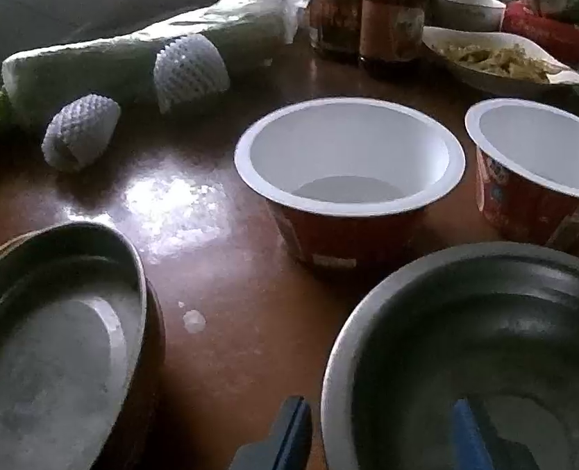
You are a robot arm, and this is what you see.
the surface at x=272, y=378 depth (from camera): 17.2cm
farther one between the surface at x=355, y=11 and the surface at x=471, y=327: the surface at x=355, y=11
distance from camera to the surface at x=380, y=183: 25.1cm
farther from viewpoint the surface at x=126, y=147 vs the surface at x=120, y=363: the surface at x=126, y=147
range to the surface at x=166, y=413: 16.4cm
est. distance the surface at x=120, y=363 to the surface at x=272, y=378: 6.5cm
